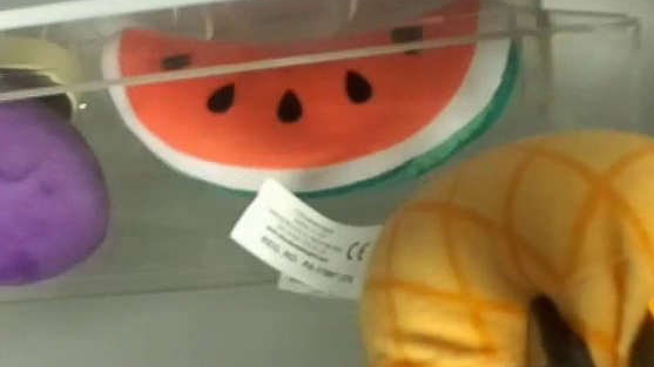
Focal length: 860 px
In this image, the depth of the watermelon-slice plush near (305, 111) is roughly 28 cm.
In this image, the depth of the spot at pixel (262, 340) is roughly 32 cm.
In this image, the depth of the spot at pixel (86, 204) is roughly 30 cm.
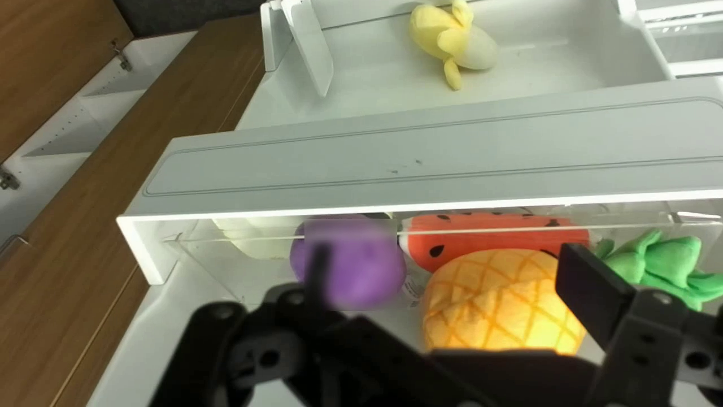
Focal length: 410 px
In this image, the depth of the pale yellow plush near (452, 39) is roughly 53 cm.
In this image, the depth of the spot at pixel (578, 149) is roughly 23 cm.
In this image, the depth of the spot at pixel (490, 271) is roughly 25 cm.
